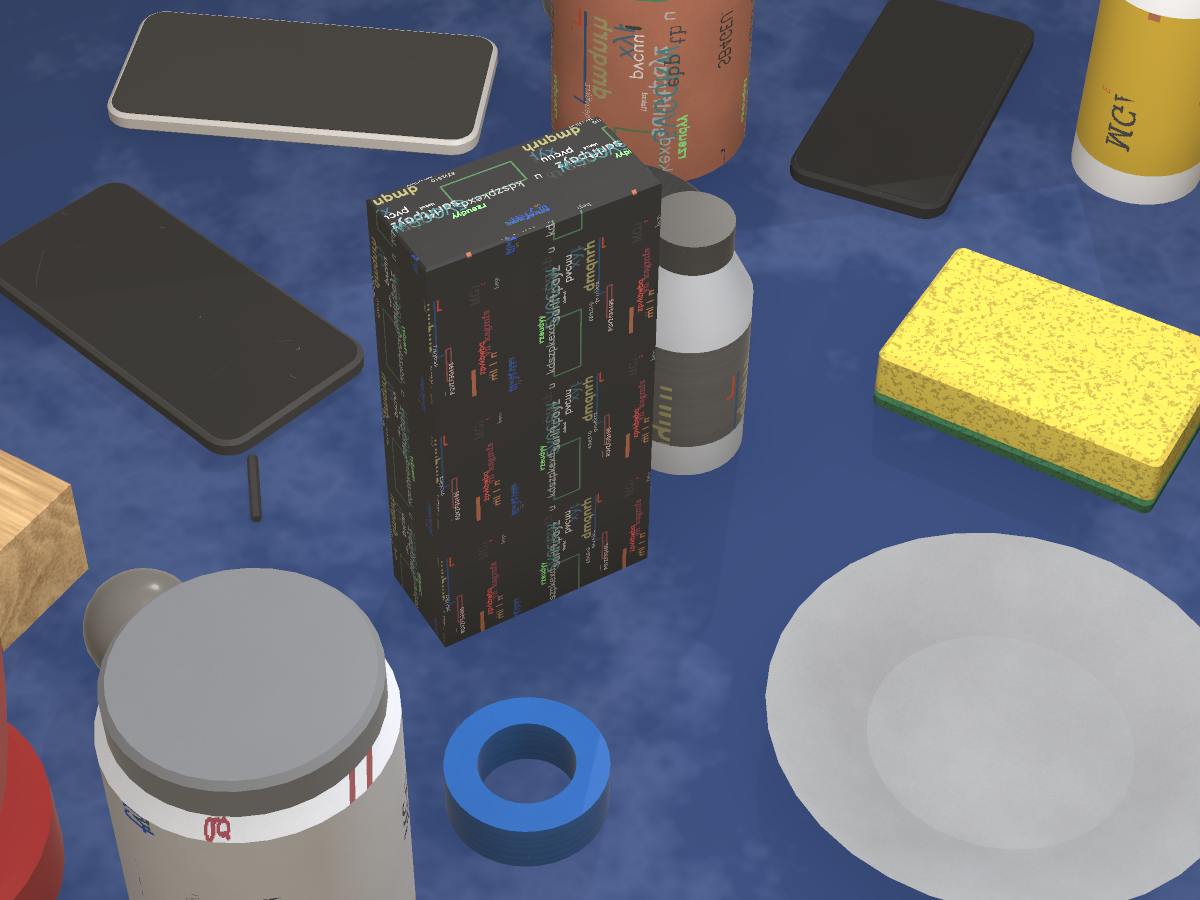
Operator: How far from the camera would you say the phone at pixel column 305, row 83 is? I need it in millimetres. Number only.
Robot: 1044
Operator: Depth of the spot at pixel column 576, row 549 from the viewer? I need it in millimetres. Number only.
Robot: 839
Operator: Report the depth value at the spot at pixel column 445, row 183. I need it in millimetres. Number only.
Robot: 739
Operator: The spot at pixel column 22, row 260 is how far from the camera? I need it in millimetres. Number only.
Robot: 962
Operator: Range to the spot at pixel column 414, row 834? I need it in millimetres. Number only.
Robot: 781
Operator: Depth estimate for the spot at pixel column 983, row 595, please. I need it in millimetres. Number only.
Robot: 842
